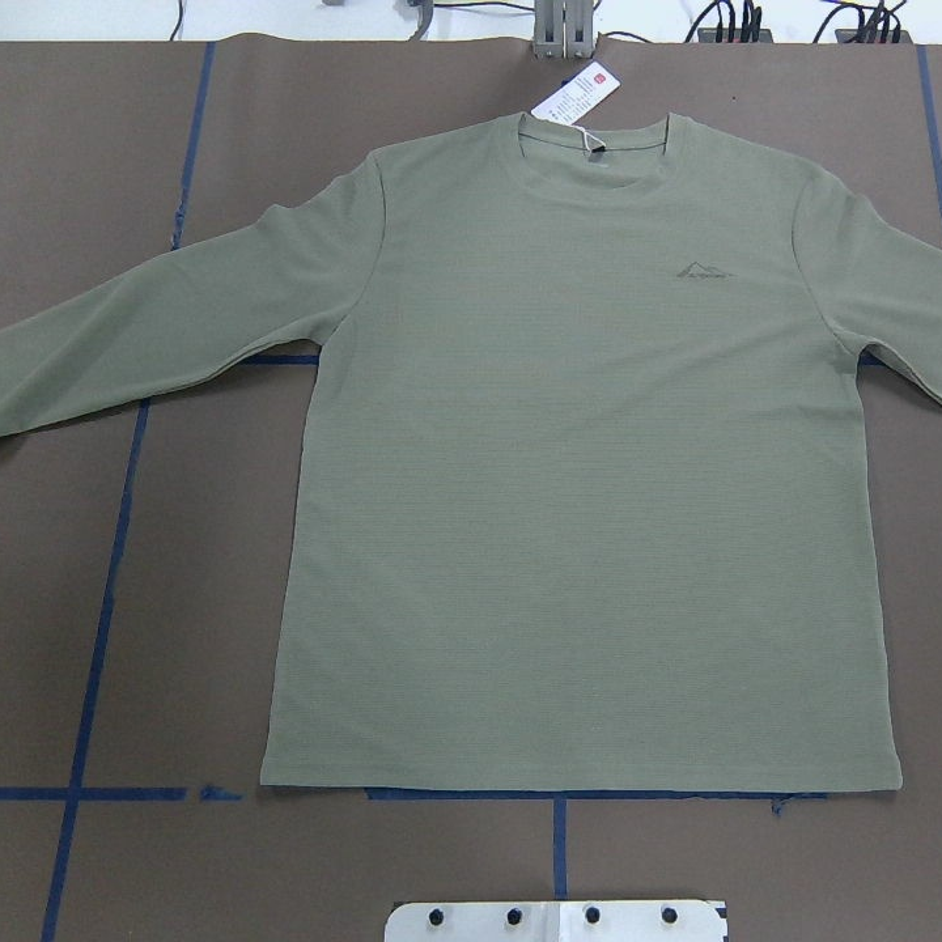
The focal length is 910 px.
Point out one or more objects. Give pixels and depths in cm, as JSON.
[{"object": "olive green long-sleeve shirt", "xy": [581, 499], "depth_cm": 85.0}, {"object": "aluminium frame post", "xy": [563, 28], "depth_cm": 99.0}, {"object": "white paper hang tag", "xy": [586, 88], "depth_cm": 101.9}]
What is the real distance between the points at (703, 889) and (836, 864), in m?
0.11
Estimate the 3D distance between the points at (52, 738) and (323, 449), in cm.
32.9
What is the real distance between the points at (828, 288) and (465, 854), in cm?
63.1
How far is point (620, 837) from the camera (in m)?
0.74
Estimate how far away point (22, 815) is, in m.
0.74
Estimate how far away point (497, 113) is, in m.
1.00
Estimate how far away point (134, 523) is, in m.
0.83
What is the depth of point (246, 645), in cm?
79.7
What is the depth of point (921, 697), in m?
0.79
